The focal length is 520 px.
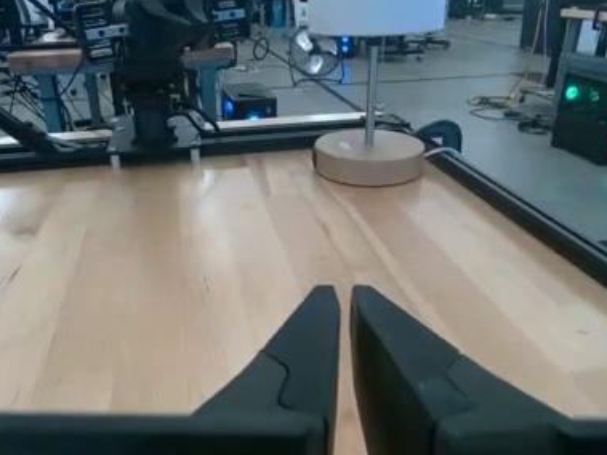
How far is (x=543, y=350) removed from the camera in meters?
0.348

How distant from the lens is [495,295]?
40.5 centimetres

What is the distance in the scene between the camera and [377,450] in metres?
0.085

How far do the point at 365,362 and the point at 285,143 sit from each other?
66.8cm

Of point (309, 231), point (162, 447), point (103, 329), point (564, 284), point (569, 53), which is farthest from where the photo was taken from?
point (569, 53)

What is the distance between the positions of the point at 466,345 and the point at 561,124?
3622mm

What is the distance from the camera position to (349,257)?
18.20 inches

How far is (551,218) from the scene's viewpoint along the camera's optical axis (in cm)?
50.5

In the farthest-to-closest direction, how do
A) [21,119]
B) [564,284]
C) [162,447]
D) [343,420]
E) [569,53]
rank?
[569,53], [21,119], [564,284], [343,420], [162,447]

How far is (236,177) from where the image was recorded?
0.637 meters

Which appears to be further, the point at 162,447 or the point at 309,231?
the point at 309,231

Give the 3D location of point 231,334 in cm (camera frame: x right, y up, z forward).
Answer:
(-5.1, -7.5, 36.6)

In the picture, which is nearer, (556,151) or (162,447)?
(162,447)

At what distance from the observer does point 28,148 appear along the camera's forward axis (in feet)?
2.279

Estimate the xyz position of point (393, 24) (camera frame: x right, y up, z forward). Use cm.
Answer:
(9.3, 21.2, 54.8)

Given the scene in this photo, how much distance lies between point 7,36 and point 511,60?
169.04 inches

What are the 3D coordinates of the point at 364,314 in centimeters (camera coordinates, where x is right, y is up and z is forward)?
(1.1, -1.5, 9.1)

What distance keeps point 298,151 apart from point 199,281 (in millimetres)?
344

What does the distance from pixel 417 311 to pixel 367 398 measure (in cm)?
30.9

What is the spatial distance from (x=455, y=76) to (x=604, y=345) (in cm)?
456.6

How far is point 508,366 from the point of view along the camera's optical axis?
0.335 m

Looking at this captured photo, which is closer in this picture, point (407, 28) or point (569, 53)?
point (407, 28)

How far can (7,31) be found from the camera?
6.986 ft
